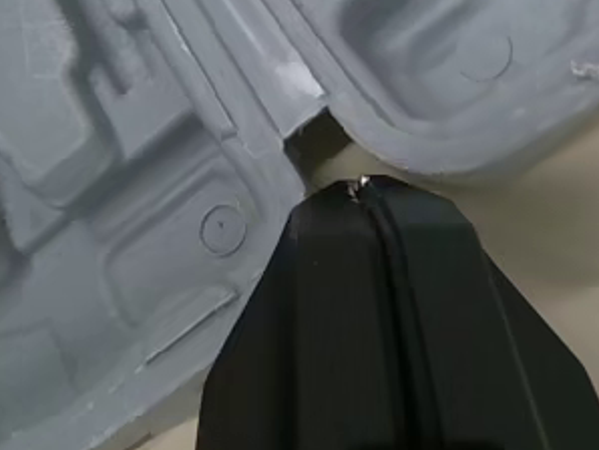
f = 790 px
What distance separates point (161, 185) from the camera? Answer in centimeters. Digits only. 12.6
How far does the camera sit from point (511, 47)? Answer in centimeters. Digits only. 10.8
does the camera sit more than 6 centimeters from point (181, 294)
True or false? True
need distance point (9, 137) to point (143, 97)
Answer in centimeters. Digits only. 2.3
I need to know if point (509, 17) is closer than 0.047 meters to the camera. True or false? False
